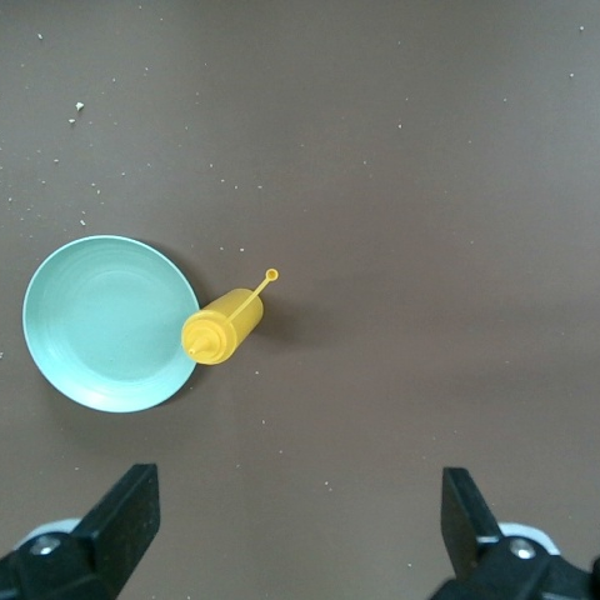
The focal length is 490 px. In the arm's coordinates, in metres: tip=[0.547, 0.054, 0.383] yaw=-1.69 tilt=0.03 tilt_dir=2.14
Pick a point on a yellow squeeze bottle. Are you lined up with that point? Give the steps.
Yellow squeeze bottle: pixel (218, 328)
Spot straight below the gripper: (332, 308)
Gap right in the image ≈ -0.090 m
Gap up in the image ≈ 0.007 m (measured parallel to the ground, though from here the point appears below the landing spot)
Image right, in the arm's axes = (cos(yaw), sin(yaw)) = (cos(-1.69), sin(-1.69)) = (-0.119, -0.993)
Image up, in the arm's axes = (-sin(yaw), cos(yaw)) = (0.993, -0.119)
Move = gap right · image right + gap up · image up = -0.090 · (-0.119, -0.993) + 0.007 · (0.993, -0.119) = (0.018, 0.089) m
Target = tip + move = (0.547, 0.054) + (0.018, 0.089) = (0.565, 0.143) m
Length of the move = √(0.018² + 0.089²) = 0.091 m
Lined up (within 0.02 m)? 0.091 ≥ 0.02, so no
